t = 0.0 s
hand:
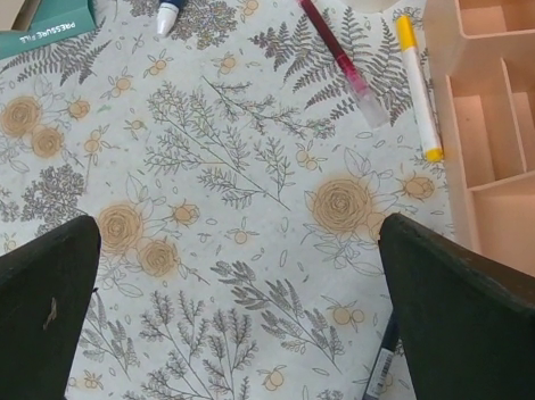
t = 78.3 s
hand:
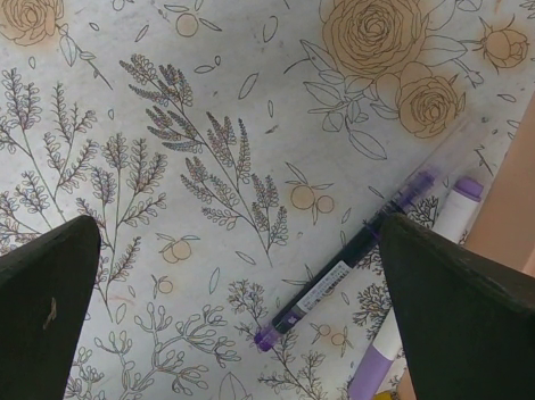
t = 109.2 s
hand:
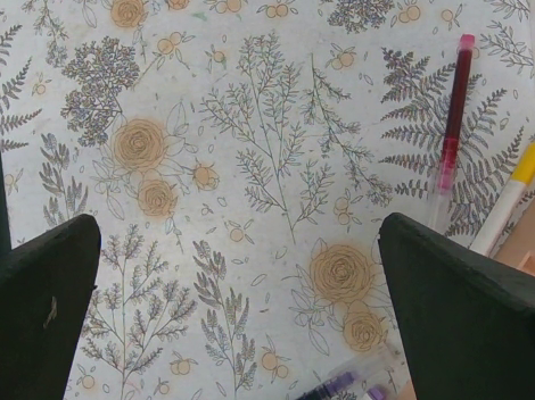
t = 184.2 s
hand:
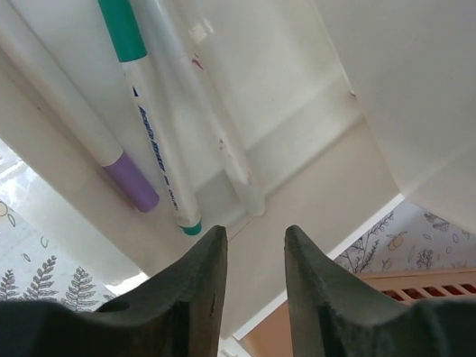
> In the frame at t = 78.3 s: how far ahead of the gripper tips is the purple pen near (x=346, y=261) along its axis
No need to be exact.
The forward offset of the purple pen near (x=346, y=261) from the gripper's fingertips along the approach axis is 3 cm.
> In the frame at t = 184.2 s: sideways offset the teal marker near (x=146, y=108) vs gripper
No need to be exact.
The lateral move that lines the hand up with the teal marker near (x=146, y=108) is 5 cm to the left.
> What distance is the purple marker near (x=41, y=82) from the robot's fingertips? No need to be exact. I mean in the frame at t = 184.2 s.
Distance from the claw tips to the purple marker near (x=41, y=82) is estimated at 11 cm.
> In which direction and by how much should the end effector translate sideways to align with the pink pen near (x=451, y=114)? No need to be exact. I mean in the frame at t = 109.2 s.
The side offset from the fingertips to the pink pen near (x=451, y=114) works out to 15 cm to the right.
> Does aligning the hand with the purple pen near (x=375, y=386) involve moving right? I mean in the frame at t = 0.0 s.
Yes.
